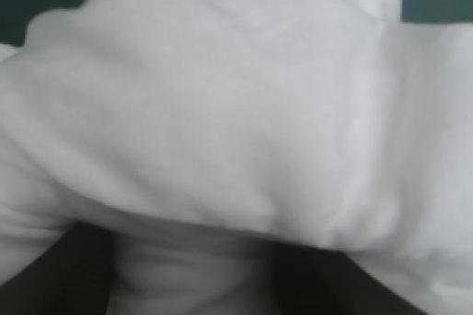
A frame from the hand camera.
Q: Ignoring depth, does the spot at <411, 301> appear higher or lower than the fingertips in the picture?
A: Lower.
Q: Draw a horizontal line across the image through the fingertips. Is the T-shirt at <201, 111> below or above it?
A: Above.
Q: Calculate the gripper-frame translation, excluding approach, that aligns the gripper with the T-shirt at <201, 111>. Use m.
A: 0.001 meters right, then 0.045 meters up.
